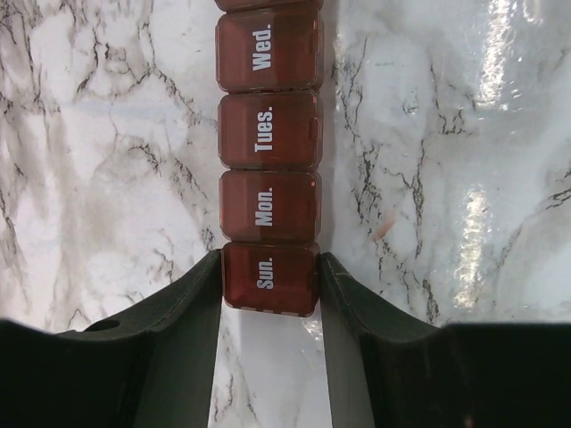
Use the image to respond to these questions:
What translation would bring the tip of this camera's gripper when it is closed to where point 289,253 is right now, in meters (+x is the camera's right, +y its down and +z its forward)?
(0.007, -0.005, -0.017)

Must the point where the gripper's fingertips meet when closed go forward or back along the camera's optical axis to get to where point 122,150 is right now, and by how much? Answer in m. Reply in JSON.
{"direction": "forward", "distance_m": 0.024}

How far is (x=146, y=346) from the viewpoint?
0.067m

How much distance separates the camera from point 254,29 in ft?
0.415

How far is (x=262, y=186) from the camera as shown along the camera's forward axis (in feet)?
0.438

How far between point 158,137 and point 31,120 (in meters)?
0.078

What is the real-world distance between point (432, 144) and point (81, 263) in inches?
7.32

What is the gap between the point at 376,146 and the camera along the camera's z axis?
14.3cm

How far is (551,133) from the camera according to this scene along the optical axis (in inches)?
5.00

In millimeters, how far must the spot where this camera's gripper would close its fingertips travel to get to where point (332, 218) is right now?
32

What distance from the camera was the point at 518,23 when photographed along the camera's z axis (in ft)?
0.409

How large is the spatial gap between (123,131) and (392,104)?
0.127 metres

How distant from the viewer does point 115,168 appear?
17.6 centimetres

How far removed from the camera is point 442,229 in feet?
0.463

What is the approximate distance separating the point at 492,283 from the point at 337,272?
0.229 ft

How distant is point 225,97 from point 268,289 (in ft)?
0.250

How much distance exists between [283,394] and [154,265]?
9.1 centimetres

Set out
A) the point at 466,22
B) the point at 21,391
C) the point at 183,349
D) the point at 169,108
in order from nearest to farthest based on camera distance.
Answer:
the point at 21,391, the point at 183,349, the point at 466,22, the point at 169,108

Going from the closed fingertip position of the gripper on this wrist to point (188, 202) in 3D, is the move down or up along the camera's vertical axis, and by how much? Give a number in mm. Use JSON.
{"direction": "up", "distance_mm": 26}

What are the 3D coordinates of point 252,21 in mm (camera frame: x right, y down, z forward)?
(-13, -72, 126)

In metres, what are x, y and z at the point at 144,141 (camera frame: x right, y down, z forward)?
(-0.070, -0.037, 0.169)

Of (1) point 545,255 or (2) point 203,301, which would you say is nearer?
(2) point 203,301

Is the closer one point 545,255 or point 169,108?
point 545,255

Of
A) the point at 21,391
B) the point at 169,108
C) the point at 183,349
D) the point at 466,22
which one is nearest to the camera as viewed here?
the point at 21,391

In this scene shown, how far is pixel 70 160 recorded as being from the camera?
0.597 ft

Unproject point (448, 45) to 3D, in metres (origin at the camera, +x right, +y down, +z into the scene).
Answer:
(0.061, -0.066, 0.131)

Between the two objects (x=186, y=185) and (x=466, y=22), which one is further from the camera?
(x=186, y=185)
